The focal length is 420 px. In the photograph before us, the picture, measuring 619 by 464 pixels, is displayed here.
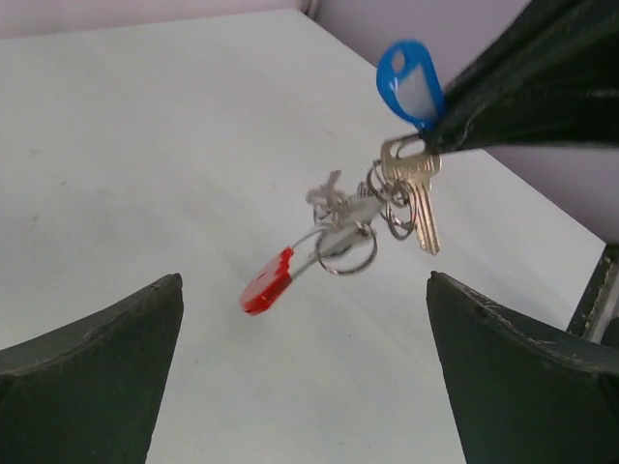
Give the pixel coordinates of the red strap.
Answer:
[268, 284]

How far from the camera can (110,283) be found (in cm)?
34.7

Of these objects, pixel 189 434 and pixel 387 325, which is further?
pixel 387 325

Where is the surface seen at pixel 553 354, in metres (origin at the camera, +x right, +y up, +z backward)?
(0.047, -0.024, -0.079)

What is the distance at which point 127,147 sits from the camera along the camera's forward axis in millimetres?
451

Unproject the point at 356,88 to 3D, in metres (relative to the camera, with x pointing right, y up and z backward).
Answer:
(0.079, 0.242, -0.700)

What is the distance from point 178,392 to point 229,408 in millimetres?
40

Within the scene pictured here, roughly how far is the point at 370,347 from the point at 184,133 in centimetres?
32.3

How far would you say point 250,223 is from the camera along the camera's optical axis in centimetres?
43.8

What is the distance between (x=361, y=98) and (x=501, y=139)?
55.5 cm

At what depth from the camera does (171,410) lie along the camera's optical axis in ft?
0.986

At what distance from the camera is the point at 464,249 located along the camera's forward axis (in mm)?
522

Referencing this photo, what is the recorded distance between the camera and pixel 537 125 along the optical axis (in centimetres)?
15.8

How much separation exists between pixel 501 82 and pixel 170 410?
0.961 feet

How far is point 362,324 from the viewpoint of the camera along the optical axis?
402 millimetres

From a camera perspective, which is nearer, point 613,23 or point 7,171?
point 613,23

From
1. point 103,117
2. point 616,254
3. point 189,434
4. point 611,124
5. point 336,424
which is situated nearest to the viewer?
point 611,124

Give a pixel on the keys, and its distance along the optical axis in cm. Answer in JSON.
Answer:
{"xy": [414, 188], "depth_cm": 17.2}

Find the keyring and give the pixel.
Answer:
[346, 253]

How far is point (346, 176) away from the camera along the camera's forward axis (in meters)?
0.540
